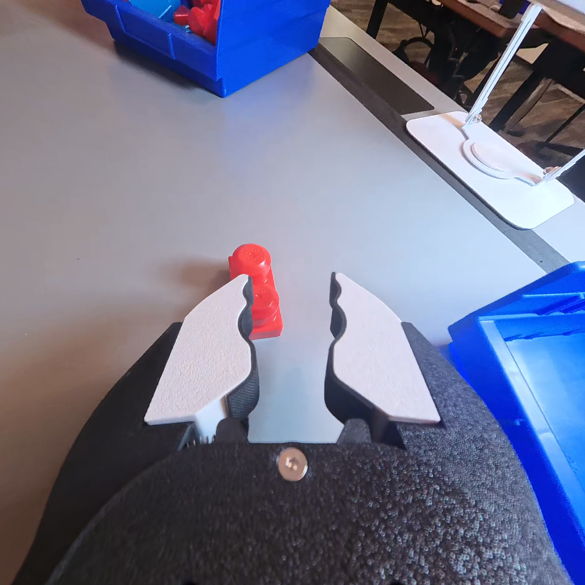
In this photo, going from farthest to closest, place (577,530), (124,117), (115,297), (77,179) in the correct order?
(124,117), (77,179), (115,297), (577,530)

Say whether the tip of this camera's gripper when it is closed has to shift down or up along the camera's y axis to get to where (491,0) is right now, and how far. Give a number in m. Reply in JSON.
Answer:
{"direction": "up", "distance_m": 1.502}

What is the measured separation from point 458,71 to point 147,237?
6.724ft

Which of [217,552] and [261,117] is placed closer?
[217,552]

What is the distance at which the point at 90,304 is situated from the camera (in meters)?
0.17

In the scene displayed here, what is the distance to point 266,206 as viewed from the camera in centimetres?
24.5

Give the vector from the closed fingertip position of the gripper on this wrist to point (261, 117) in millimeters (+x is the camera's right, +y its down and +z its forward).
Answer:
(-39, -216, 169)

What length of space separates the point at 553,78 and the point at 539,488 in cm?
169.7

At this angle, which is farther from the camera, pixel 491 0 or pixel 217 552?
pixel 491 0

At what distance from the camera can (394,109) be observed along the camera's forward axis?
387mm

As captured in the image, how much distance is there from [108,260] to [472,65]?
2086mm

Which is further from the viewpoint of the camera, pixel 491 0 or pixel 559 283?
pixel 491 0

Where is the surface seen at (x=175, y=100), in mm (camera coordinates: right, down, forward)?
(-142, -235, 299)

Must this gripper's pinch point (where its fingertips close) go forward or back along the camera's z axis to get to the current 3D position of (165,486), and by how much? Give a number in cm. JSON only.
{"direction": "back", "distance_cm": 9.8}

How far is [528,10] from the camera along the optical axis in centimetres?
25.8

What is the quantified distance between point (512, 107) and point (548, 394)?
1.94 metres

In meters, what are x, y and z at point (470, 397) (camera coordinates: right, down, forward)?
(0.048, 0.028, 0.067)

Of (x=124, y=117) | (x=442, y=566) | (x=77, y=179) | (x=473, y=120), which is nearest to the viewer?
(x=442, y=566)

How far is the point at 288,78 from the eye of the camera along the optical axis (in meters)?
0.37

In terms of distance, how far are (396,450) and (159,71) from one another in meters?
0.46

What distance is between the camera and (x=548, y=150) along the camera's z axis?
199.4 cm

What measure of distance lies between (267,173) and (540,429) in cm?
29.3

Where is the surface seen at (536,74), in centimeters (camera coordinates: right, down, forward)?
(124.4, -111.0, 125.1)

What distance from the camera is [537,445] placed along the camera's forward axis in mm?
130

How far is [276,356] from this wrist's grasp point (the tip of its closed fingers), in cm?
6.6

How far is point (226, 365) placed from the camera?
2.98 inches

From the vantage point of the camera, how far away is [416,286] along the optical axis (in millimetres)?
231
